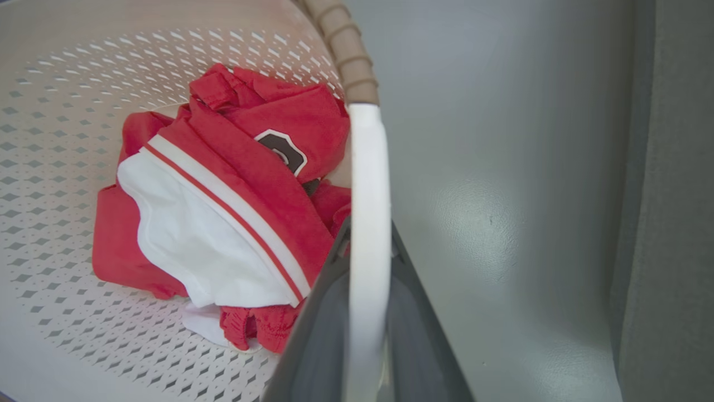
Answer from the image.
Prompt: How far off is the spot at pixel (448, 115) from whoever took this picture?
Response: 0.208 metres

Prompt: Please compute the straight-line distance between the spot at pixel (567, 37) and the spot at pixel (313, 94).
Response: 0.185 metres

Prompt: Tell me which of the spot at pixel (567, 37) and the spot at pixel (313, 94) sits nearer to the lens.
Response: the spot at pixel (313, 94)

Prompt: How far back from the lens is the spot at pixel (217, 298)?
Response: 0.186 metres

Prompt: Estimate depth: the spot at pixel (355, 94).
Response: 0.070 metres

